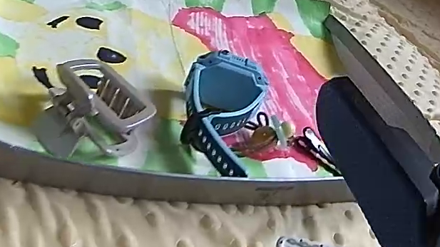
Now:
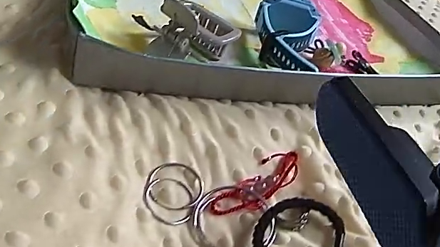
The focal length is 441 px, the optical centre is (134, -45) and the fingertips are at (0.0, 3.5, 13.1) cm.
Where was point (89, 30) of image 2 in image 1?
out of view
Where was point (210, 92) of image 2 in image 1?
[105, 188]
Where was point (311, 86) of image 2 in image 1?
[238, 188]
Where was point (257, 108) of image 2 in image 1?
[165, 211]
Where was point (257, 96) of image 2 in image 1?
[168, 195]
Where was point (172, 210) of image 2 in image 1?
out of view
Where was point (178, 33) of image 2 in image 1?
[70, 110]
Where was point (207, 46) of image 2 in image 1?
[107, 129]
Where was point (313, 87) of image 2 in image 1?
[241, 189]
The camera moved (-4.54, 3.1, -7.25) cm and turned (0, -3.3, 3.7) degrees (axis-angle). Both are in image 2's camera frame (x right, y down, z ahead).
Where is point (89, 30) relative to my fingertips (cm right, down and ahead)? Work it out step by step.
Same point in image 1: out of view, so can't triangulate
Depth by eye ≈ 26.7 cm
Right of the camera = (x - centre x) · depth / focal length = (89 - 134) · 26.7 / 441 = -2.7 cm
Down from the camera = (y - centre y) · depth / focal length = (30 - (-45)) · 26.7 / 441 = 4.5 cm
From the fingertips = (right, down, depth) - fingertips = (-2.7, 4.5, 26.7) - (0.0, 3.5, 13.1) = (-2.7, 1.0, 13.6) cm
Between the fingers? no
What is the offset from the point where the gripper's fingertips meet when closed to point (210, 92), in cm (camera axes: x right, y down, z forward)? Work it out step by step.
Same point in image 1: (105, 188)
Lens distortion: too large to triangulate
Depth by eye ≈ 27.5 cm
Right of the camera ≈ 4.9 cm
Down from the camera ≈ 8.9 cm
From the fingertips = (right, down, depth) - fingertips = (4.9, 8.9, 27.5) - (0.0, 3.5, 13.1) = (4.9, 5.4, 14.4) cm
Between the fingers? no
